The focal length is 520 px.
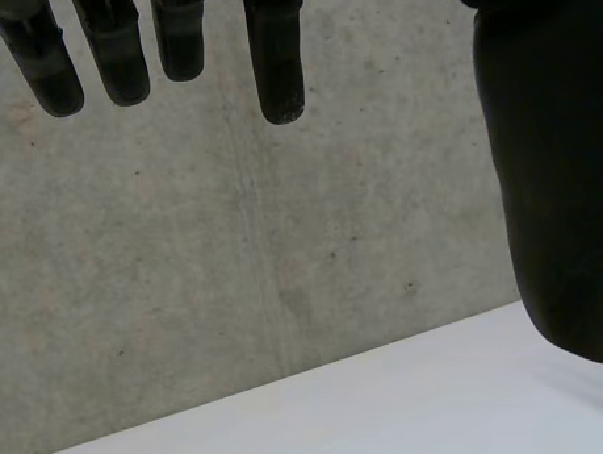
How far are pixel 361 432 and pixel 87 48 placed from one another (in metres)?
0.538

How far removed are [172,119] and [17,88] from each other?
0.585ft

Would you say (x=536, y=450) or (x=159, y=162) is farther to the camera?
(x=159, y=162)

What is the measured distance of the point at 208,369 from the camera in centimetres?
68.4

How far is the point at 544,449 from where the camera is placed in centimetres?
47.6

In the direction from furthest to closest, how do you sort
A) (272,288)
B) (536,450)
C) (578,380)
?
(272,288) → (578,380) → (536,450)

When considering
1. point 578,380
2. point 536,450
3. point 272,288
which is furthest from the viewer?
point 272,288

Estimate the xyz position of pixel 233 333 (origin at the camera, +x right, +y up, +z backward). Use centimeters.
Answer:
(-9.3, -14.4, -69.3)

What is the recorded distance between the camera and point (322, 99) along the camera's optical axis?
0.711m

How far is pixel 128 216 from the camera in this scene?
0.635 metres

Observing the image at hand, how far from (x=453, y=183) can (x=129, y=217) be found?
0.474 metres

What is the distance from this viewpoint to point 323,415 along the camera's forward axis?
602mm

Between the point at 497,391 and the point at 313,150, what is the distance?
1.240ft

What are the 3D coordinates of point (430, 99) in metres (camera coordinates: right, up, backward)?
(0.187, 0.186, -0.767)

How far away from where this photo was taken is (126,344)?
2.118 ft

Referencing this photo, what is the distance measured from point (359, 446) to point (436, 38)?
568mm

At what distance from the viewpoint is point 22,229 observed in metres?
0.594

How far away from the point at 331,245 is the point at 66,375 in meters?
0.387

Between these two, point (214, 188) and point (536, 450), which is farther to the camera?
point (214, 188)

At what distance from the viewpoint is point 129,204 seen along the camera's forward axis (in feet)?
2.078

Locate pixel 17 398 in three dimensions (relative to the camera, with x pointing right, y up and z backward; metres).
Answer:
(-0.347, -0.209, -0.606)

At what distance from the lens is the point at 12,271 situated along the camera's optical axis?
0.593 m
